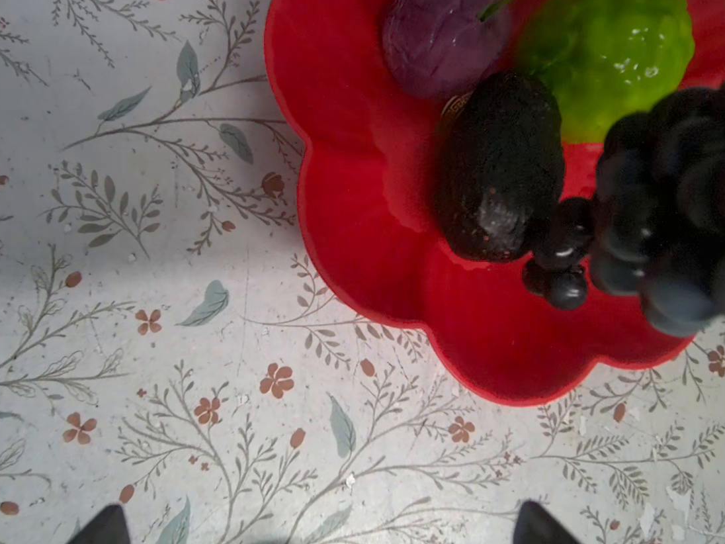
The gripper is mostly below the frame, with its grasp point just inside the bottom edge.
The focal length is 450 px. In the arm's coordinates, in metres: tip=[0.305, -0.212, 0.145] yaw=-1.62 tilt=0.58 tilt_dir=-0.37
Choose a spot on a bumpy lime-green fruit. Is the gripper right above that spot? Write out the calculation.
Bumpy lime-green fruit: at (606, 38)
Spot straight below the gripper: (260, 407)
Gap right in the picture ≈ 0.145 m
Gap up in the picture ≈ 0.154 m
Picture right, in the arm's axes = (cos(yaw), sin(yaw)) = (cos(-1.62), sin(-1.62)) = (-0.049, -0.999)
Picture up, in the arm's axes = (-sin(yaw), cos(yaw)) = (0.999, -0.049)
Move = gap right × picture right + gap up × picture up = 0.145 × (-0.049, -0.999) + 0.154 × (0.999, -0.049) = (0.147, -0.152) m
Goal = tip + move = (0.305, -0.212) + (0.147, -0.152) = (0.452, -0.364) m
Distance to move = √(0.147² + (-0.152)²) = 0.211 m
Lined up (within 0.02 m)? 0.211 ≥ 0.02, so no
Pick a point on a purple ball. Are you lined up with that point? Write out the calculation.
Purple ball: at (444, 49)
Spot straight below the gripper: (260, 407)
Gap right in the picture ≈ 0.077 m
Gap up in the picture ≈ 0.152 m
Picture right, in the arm's axes = (cos(yaw), sin(yaw)) = (cos(-1.62), sin(-1.62)) = (-0.049, -0.999)
Picture up, in the arm's axes = (-sin(yaw), cos(yaw)) = (0.999, -0.049)
Move = gap right × picture right + gap up × picture up = 0.077 × (-0.049, -0.999) + 0.152 × (0.999, -0.049) = (0.148, -0.084) m
Goal = tip + move = (0.305, -0.212) + (0.148, -0.084) = (0.453, -0.296) m
Distance to move = √(0.148² + (-0.084)²) = 0.170 m
Lined up (within 0.02 m)? 0.170 ≥ 0.02, so no
